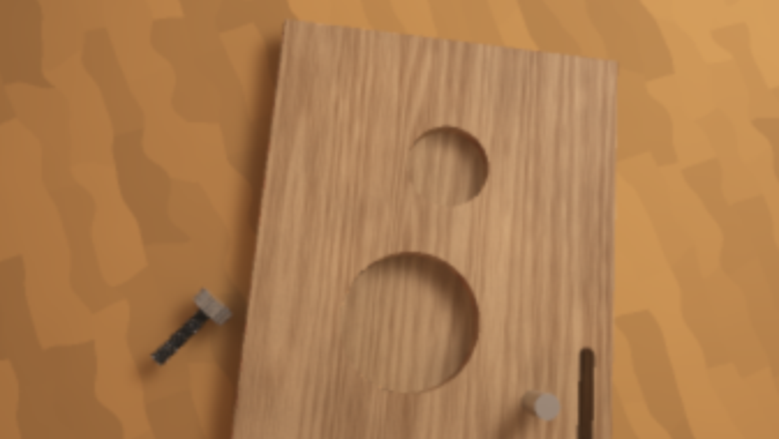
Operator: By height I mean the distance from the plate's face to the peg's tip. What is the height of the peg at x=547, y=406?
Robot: 1.6 cm
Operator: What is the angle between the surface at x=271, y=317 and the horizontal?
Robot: 0 deg
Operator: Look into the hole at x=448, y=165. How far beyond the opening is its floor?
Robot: 0.7 cm
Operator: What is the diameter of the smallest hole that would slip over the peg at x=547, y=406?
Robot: 0.7 cm
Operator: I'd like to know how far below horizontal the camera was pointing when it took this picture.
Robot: 80 deg
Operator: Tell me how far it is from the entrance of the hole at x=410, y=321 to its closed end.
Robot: 0.9 cm
